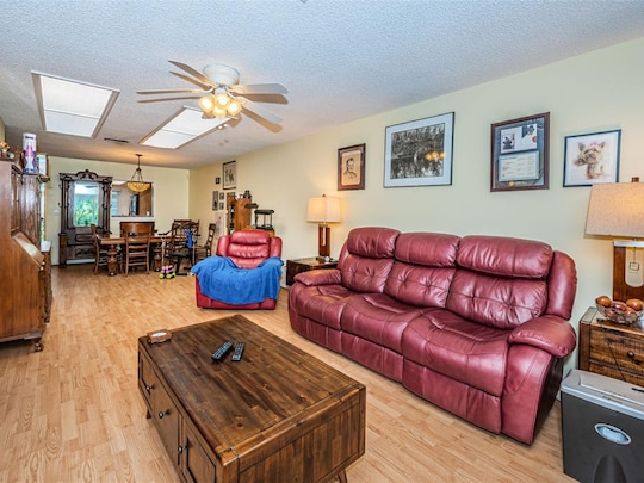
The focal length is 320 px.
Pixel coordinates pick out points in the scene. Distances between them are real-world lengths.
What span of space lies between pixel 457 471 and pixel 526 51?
2.72 meters

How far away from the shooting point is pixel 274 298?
13.6 ft

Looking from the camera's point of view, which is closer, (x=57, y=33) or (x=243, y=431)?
(x=243, y=431)

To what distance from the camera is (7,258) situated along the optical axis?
2642mm

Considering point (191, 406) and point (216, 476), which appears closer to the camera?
point (216, 476)

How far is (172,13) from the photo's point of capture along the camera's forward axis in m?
1.91

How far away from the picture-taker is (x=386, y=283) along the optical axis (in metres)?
3.08

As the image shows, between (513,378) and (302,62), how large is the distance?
8.34ft

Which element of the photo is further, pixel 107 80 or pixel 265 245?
pixel 265 245

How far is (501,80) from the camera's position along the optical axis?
278 centimetres

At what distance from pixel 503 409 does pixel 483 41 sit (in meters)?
2.31

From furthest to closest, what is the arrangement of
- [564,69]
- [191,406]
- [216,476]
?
1. [564,69]
2. [191,406]
3. [216,476]

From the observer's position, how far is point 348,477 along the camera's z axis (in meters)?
1.58

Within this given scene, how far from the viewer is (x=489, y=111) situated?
2.86 meters

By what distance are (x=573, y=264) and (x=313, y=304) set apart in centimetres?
202

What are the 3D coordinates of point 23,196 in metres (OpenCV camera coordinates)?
(-2.99, -0.45, 3.23)

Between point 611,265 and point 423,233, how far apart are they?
135 cm

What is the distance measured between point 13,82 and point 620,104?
4.94 m

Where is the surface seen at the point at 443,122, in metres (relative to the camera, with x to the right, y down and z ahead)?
(1.18, -1.16, 3.16)

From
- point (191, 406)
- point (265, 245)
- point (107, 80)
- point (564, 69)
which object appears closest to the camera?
point (191, 406)

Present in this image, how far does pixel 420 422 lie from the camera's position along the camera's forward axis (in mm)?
2002

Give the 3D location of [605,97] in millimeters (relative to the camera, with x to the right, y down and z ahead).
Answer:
(1987, -1013, 2278)

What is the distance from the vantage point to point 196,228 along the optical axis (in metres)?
7.27
